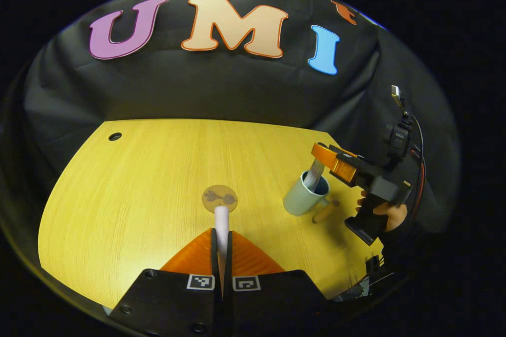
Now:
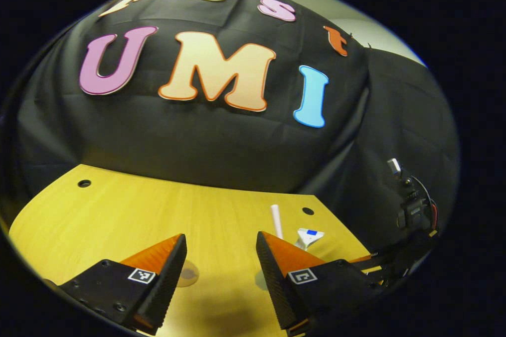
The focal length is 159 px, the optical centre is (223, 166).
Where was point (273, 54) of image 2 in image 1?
[285, 15]
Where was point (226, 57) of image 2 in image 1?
[241, 16]
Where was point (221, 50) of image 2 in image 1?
[236, 10]
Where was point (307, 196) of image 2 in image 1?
[321, 133]
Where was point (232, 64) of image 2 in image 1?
[248, 21]
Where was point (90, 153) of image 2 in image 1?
[114, 109]
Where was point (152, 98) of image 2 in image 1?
[175, 51]
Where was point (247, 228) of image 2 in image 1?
[271, 155]
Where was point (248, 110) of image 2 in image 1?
[266, 57]
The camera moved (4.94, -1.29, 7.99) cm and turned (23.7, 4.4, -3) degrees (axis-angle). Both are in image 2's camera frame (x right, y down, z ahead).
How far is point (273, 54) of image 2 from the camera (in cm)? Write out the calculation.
Match in image 1: (285, 15)
Lens distortion: too large to triangulate
Estimated depth ≈ 42.2 cm
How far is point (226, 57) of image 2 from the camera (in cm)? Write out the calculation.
Match in image 1: (241, 16)
Lens distortion: too large to triangulate
Estimated depth ≈ 40.6 cm
